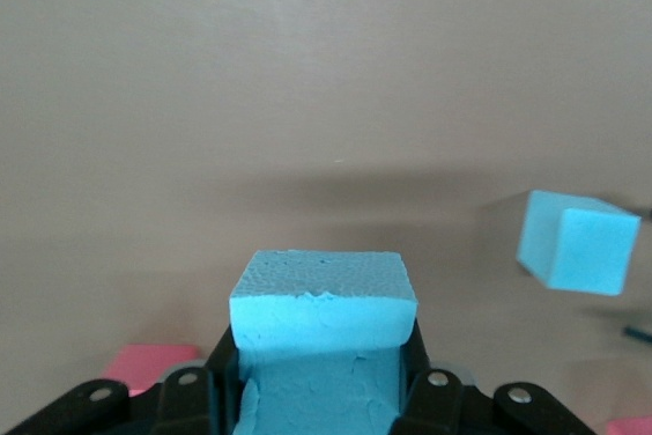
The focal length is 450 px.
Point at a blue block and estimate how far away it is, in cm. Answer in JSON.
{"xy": [578, 240], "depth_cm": 30.3}
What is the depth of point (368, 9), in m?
0.343
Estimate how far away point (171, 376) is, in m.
0.116
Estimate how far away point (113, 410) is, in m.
0.103
